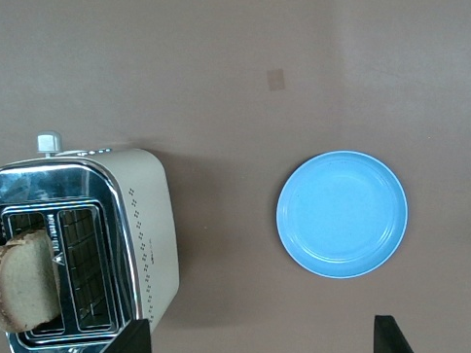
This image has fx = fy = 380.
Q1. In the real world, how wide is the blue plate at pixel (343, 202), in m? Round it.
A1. 0.20 m

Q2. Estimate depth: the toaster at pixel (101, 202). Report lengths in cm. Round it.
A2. 40 cm

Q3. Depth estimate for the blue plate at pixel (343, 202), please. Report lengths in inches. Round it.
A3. 23 in

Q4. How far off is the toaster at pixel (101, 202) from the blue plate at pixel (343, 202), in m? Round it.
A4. 0.34 m

